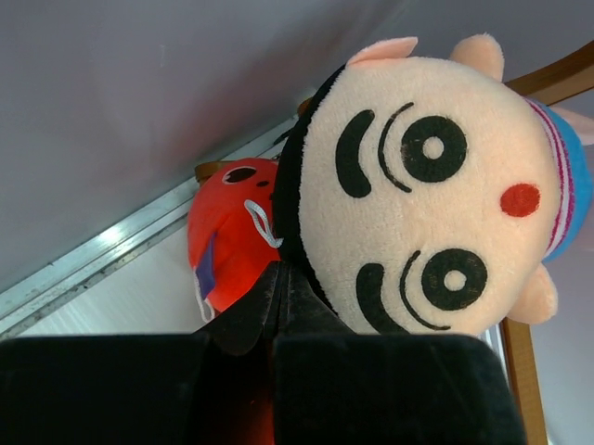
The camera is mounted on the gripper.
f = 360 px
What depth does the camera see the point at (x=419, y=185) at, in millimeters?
113 mm or so.
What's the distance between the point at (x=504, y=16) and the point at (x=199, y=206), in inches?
About 9.2 in apart.
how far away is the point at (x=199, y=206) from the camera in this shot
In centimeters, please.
Estimated at 24.0 cm.
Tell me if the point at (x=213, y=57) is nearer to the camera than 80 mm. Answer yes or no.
No
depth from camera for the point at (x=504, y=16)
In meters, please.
Looks like 0.234 m.
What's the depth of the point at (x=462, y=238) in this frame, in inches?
About 4.5 in from the camera.
